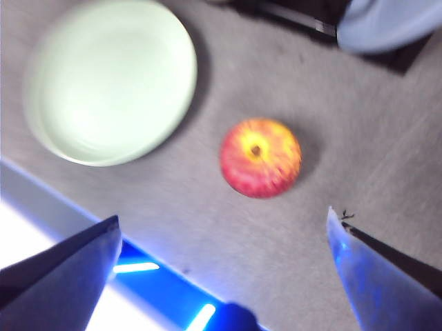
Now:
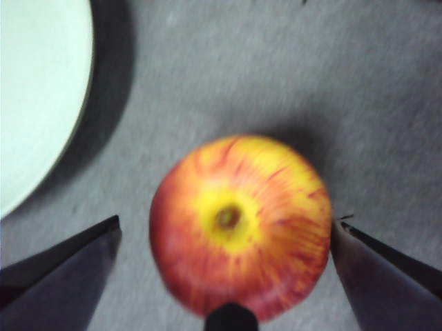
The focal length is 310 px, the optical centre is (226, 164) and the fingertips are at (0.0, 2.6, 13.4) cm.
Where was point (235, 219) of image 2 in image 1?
[258, 151]
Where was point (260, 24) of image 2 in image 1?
[278, 71]
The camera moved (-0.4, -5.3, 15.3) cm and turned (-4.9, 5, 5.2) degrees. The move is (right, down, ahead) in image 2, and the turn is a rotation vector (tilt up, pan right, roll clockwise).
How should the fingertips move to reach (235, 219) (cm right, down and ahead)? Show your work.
Match in image 1: (258, 151)
Lens distortion: small
With the camera's turn undone = (258, 151) rotated by (4.9, -5, -5.2) degrees = (228, 123)
Disparity in y = 123 - 219 = -96 px
Pixels from centre = 123 - 164 = -41 px
Depth = (focal length * move down - pixels from centre * move ahead) / disparity = (310 * (-5.3) - (-41) * 15.3) / (-96) = (-1643 - (-627.3)) / (-96) = -1015.7 / (-96) = 10.6 cm
Right of the camera = (x - centre x) * depth / focal length = (235 - 226) * 10.6 / 310 = 0.3 cm
Down from the camera = (y - centre y) * depth / focal length = (219 - 164) * 10.6 / 310 = 1.9 cm
Offset = (right, down, depth) - fingertips = (0.3, 1.9, 10.6) - (0.0, 2.6, 13.4) = (0.3, -0.7, -2.8) cm
If I closed now, would that point be between the fingertips? maybe
